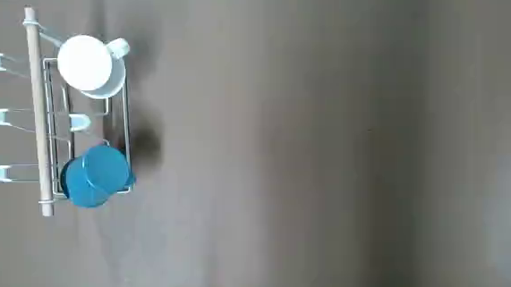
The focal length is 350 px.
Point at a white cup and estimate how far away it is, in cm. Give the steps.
Location: (90, 64)
Endpoints: (57, 63), (125, 70)
Span in the image = √((125 - 57)² + (70 - 63)²) = 68 px
Actual span ≈ 8.5 cm
Depth = focal length × actual span / span in the image = 350 × 8.5 / 68 = 43.8 cm
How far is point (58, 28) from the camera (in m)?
0.574
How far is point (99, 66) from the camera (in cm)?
42.7
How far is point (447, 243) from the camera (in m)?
0.619
